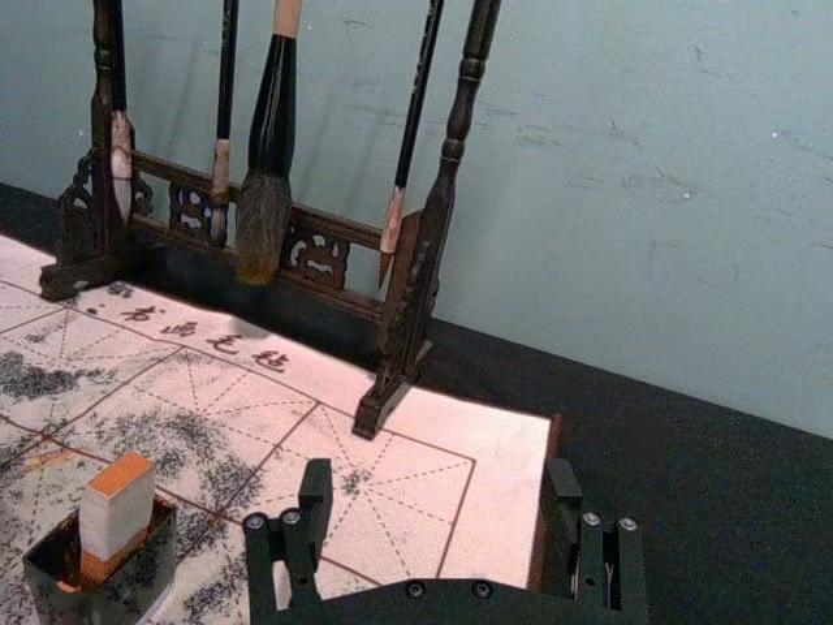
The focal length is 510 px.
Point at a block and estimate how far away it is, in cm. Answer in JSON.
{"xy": [119, 514], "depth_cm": 14.9}
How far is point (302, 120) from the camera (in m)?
0.429
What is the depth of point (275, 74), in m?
0.274
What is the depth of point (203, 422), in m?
0.281
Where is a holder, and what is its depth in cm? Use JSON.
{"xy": [147, 576], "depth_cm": 17.8}
